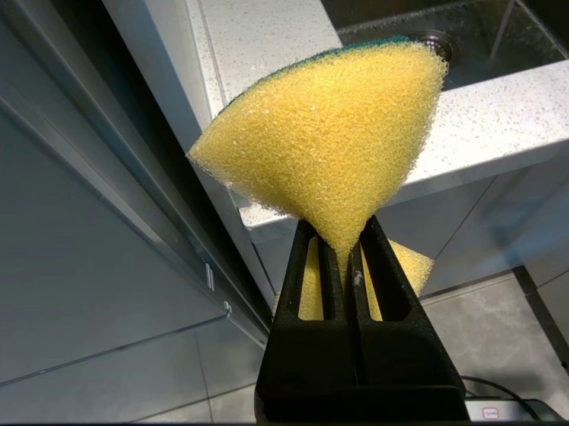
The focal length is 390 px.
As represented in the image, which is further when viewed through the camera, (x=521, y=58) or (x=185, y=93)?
(x=521, y=58)

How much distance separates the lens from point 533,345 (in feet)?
3.01

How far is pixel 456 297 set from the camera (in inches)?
38.90

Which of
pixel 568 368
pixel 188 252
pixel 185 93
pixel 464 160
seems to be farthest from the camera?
pixel 568 368

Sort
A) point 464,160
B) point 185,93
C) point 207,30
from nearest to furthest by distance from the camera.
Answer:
point 185,93 → point 464,160 → point 207,30

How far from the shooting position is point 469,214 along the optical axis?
0.53 meters

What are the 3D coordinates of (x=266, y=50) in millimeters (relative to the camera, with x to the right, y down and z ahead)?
(-21, -197, 470)

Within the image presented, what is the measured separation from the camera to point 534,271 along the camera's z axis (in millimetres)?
974

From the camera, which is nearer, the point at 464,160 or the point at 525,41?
the point at 464,160

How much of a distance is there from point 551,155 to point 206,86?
36.7 centimetres

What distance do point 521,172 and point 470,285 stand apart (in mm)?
637

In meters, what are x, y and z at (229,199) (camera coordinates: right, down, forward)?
(-0.048, -0.012, 0.350)

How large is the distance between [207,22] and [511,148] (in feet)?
1.29

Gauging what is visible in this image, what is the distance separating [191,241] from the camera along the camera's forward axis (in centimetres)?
30.3

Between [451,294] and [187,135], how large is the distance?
92.7cm

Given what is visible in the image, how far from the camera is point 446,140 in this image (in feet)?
1.27

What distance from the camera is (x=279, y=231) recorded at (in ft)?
1.29

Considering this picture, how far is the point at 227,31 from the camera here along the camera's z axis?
1.614 ft

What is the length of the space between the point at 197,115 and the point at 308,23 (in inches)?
11.55

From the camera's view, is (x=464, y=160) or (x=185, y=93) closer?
(x=185, y=93)

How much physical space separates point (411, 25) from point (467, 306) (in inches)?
27.44

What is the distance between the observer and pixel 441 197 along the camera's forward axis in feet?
1.48

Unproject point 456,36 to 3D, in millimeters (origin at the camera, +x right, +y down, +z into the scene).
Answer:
(350, -358, 763)
